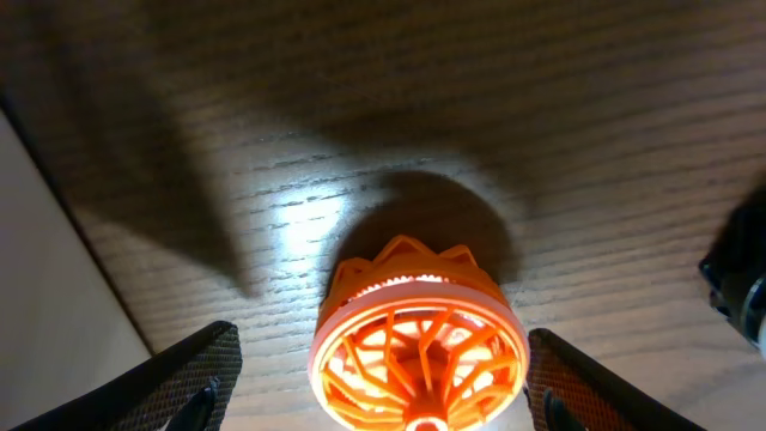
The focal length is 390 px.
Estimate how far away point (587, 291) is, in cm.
10.9
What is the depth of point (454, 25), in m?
0.075
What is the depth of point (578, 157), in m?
0.089
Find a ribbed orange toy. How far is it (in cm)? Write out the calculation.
Pixel: (419, 359)
Opposite edges: (316, 333), (524, 333)
Span in pixels = 524 − 316 = 208 px
Real span ≈ 4.7 cm
Depth = focal length × real span / span in pixels = 390 × 4.7 / 208 = 8.8 cm
